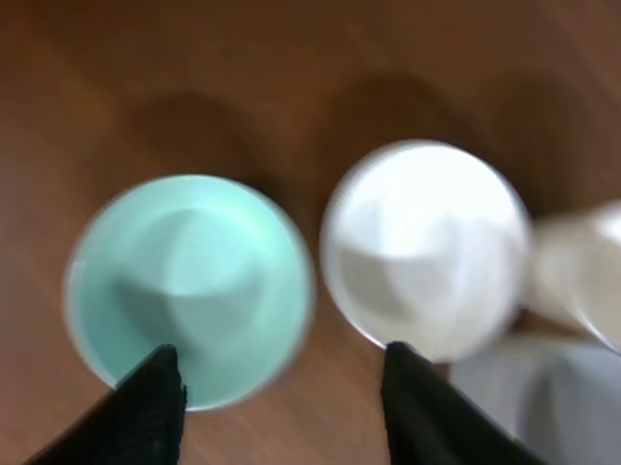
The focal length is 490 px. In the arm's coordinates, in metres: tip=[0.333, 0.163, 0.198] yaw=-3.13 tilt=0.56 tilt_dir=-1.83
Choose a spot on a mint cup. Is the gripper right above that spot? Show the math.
Mint cup: at (190, 276)
Spot straight below the gripper: (230, 275)
Error right in the picture ~ -0.024 m
Error up in the picture ~ 0.000 m
Picture right, in the arm's axes = (cos(yaw), sin(yaw)) = (cos(-3.13), sin(-3.13)) = (-1.000, -0.012)
Picture up, in the arm's axes = (-sin(yaw), cos(yaw)) = (0.012, -1.000)
Move = error right * picture right + error up * picture up = -0.024 * (-1.000, -0.012) + 0.000 * (0.012, -1.000) = (0.024, 0.000) m
Target = tip + move = (0.333, 0.163) + (0.024, 0.000) = (0.357, 0.163) m
Length of the move = sqrt(0.024**2 + 0.000**2) = 0.024 m
Lined up (within 0.02 m)? 0.024 >= 0.02, so no
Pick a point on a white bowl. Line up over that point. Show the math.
White bowl: at (426, 221)
Spot straight below the gripper: (230, 275)
Error right in the picture ~ 0.127 m
Error up in the picture ~ 0.036 m
Picture right, in the arm's axes = (cos(yaw), sin(yaw)) = (cos(-3.13), sin(-3.13)) = (-1.000, -0.012)
Picture up, in the arm's axes = (-sin(yaw), cos(yaw)) = (0.012, -1.000)
Move = error right * picture right + error up * picture up = 0.127 * (-1.000, -0.012) + 0.036 * (0.012, -1.000) = (-0.127, -0.038) m
Target = tip + move = (0.333, 0.163) + (-0.127, -0.038) = (0.206, 0.125) m
Length of the move = sqrt((-0.127)**2 + (-0.038)**2) = 0.133 m
Lined up before the move (within 0.02 m)? 0.133 >= 0.02, so no
